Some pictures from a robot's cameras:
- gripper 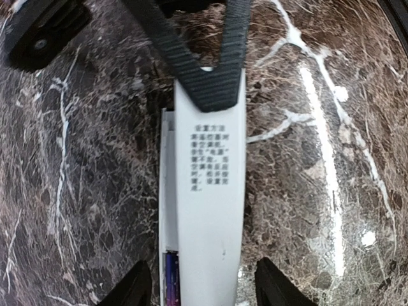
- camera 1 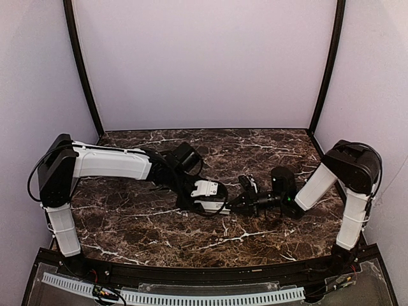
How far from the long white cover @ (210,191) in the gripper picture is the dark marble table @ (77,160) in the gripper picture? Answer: It comes to 143 millimetres.
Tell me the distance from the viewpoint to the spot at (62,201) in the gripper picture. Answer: The depth is 176 millimetres.
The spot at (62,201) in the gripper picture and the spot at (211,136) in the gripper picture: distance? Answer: approx 170 millimetres
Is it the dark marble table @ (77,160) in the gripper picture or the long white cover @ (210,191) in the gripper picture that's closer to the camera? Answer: The long white cover is nearer the lens.
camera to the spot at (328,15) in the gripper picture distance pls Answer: About 139 millimetres from the camera.
